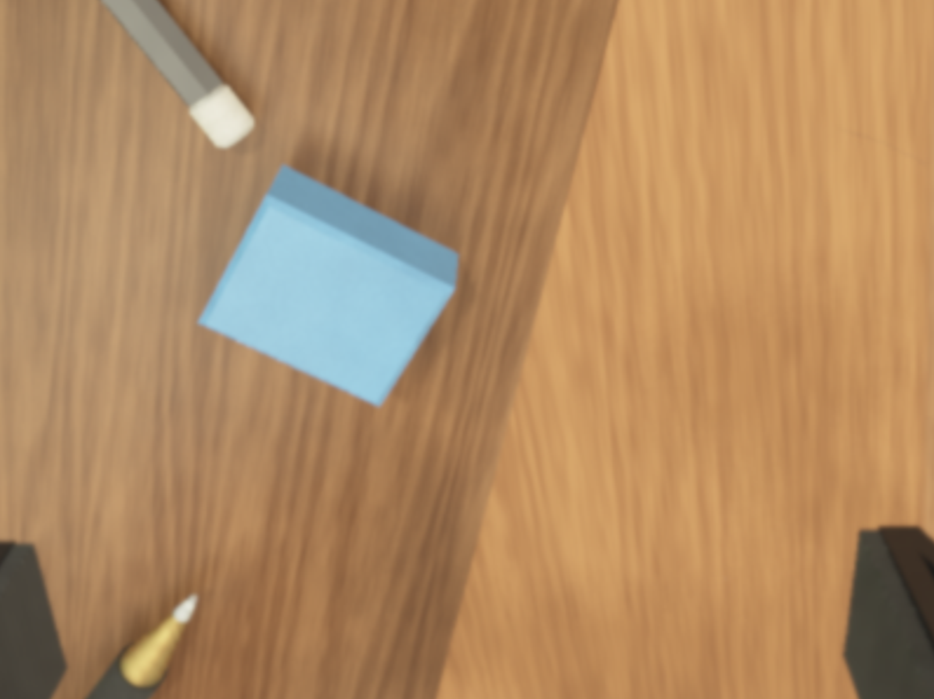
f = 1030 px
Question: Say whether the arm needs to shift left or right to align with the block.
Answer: left

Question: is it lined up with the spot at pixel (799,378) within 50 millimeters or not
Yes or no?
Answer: no

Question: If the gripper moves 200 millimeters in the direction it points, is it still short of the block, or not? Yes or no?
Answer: no

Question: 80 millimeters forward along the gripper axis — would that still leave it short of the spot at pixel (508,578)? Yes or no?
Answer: yes

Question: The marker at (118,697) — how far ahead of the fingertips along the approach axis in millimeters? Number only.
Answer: 103

